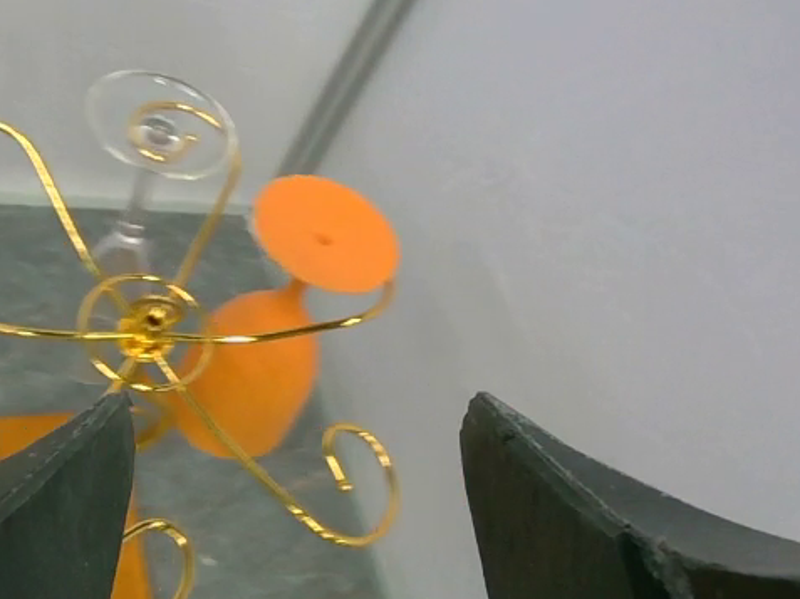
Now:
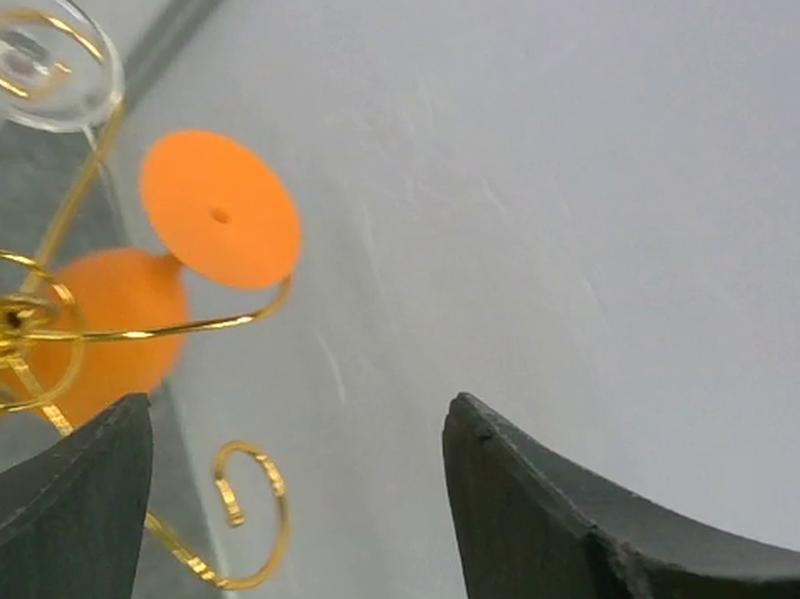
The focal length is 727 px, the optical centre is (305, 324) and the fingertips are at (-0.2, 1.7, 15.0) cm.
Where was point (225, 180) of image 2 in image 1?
[327, 212]
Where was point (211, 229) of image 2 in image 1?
[317, 251]
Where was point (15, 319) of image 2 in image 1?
[154, 320]
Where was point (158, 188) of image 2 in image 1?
[270, 222]
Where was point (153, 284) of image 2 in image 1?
[283, 309]
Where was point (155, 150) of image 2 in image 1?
[266, 192]
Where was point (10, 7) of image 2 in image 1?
[150, 100]
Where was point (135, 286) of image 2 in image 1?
[268, 313]
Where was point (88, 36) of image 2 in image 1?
[207, 111]
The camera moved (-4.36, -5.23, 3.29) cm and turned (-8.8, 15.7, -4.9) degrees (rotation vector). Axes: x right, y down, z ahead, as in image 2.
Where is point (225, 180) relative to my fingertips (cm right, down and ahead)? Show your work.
Same point in image 1: (327, 212)
Lens distortion: small
Without the rotation = (327, 212) rotated by (8.8, -15.7, 4.9) degrees = (136, 82)
Shift in y = 82 - 180 = -98 px
Pixels from centre = 82 - 324 = -242 px
Depth = (focal length * move down - pixels from centre * move ahead) / shift = (727 * (-5.23) - (-242) * 3.29) / (-98) = (-3802.21 - (-796.18)) / (-98) = -3006.03 / (-98) = 30.7 cm
Right of the camera = (x - centre x) * depth / focal length = (225 - 305) * 30.7 / 727 = -3.4 cm
Down from the camera = (y - centre y) * depth / focal length = (180 - 324) * 30.7 / 727 = -6.1 cm
From the fingertips = (right, down, depth) - fingertips = (-3.4, -6.1, 30.7) - (-0.2, 1.7, 15.0) = (-3.2, -7.8, 15.7) cm
Would the fingertips close on that exact spot? no
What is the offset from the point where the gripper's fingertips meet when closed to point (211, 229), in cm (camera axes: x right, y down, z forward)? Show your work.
Same point in image 1: (317, 251)
Lens distortion: small
Without the rotation = (317, 251) rotated by (8.8, -15.7, 4.9) degrees = (123, 123)
Shift in y = 123 - 229 = -106 px
Pixels from centre = 123 - 324 = -201 px
Depth = (focal length * move down - pixels from centre * move ahead) / shift = (727 * (-5.23) - (-201) * 3.29) / (-106) = (-3802.21 - (-661.29)) / (-106) = -3140.92 / (-106) = 29.6 cm
Right of the camera = (x - centre x) * depth / focal length = (211 - 305) * 29.6 / 727 = -3.8 cm
Down from the camera = (y - centre y) * depth / focal length = (229 - 324) * 29.6 / 727 = -3.9 cm
From the fingertips = (right, down, depth) - fingertips = (-3.8, -3.9, 29.6) - (-0.2, 1.7, 15.0) = (-3.6, -5.6, 14.6) cm
Would the fingertips close on that exact spot? no
